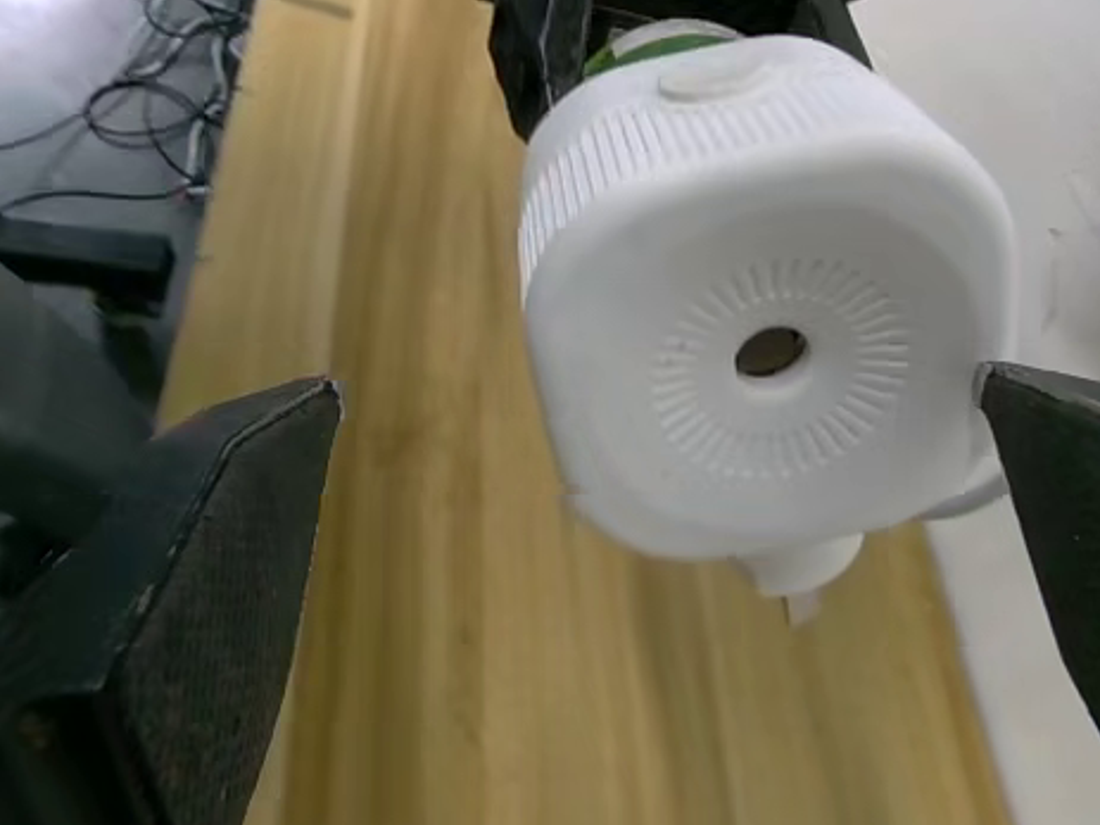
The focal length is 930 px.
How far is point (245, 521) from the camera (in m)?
0.077
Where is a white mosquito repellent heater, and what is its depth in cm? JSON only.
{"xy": [770, 262], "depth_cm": 10.9}
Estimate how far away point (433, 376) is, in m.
0.354
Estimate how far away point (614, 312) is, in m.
0.109
